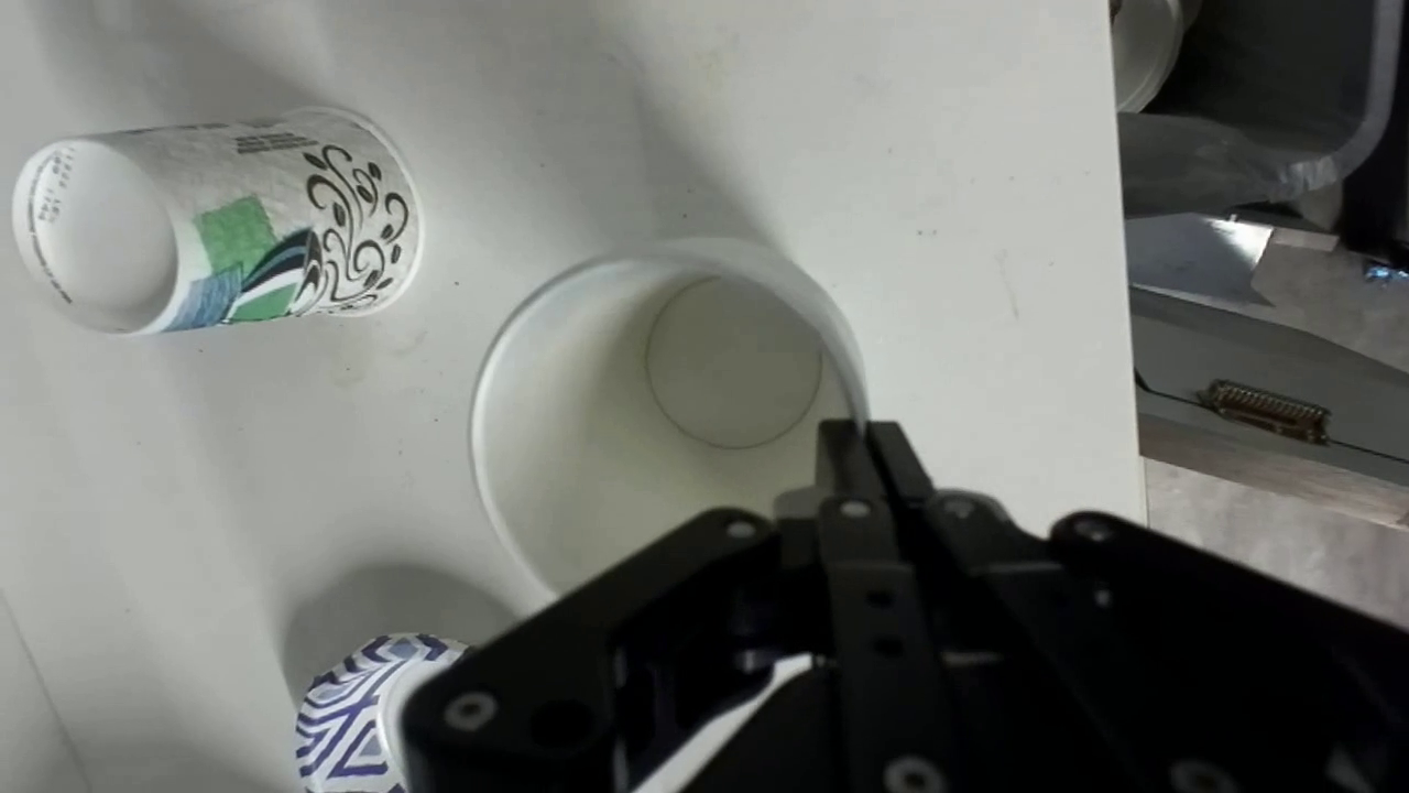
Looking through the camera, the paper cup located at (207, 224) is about 25 centimeters away.
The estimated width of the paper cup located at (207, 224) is 7 centimeters.
